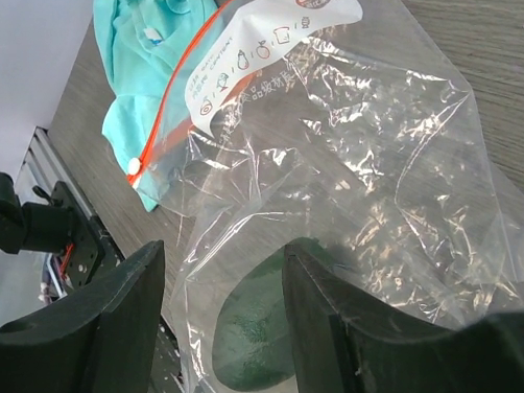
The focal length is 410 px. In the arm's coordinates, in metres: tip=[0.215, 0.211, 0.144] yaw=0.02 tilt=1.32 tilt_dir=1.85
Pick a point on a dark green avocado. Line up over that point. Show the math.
Dark green avocado: pixel (251, 342)
Where the gripper would land: (386, 284)
Gap right in the picture ≈ -0.055 m
Gap up in the picture ≈ -0.031 m
Picture right, in the arm's axes = (cos(yaw), sin(yaw)) = (cos(0.02), sin(0.02)) = (1.000, 0.020)
Picture up, in the arm's axes = (-sin(yaw), cos(yaw)) = (-0.020, 1.000)
Move = gap right × picture right + gap up × picture up = -0.055 × (1.000, 0.020) + (-0.031) × (-0.020, 1.000) = (-0.054, -0.032) m
Goal = tip + move = (0.215, 0.211) + (-0.054, -0.032) = (0.161, 0.179) m
Length of the move = √((-0.054)² + (-0.032)²) = 0.063 m
Lined up before the move (within 0.02 m)? 0.063 ≥ 0.02, so no
